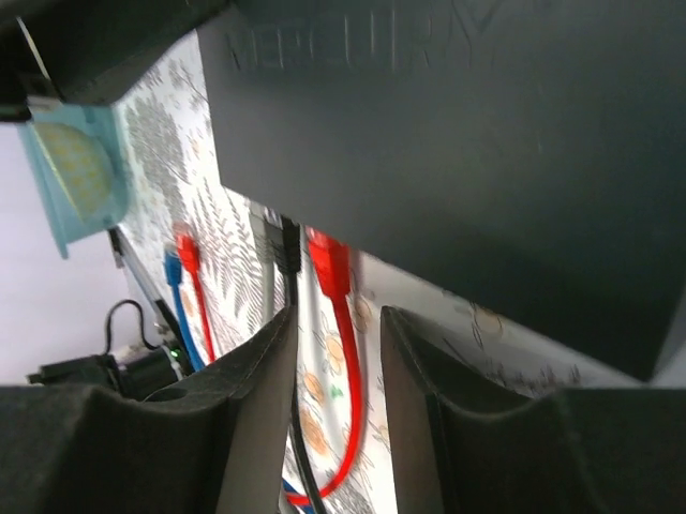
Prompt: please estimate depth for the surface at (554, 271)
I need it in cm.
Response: 7.1 cm

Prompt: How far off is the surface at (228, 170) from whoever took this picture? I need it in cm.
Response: 16.2 cm

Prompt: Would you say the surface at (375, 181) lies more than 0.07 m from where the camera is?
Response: yes

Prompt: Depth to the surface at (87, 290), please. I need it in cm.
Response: 69.5 cm

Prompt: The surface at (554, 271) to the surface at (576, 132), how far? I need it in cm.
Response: 2.3 cm

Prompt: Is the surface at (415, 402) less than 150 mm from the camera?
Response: yes

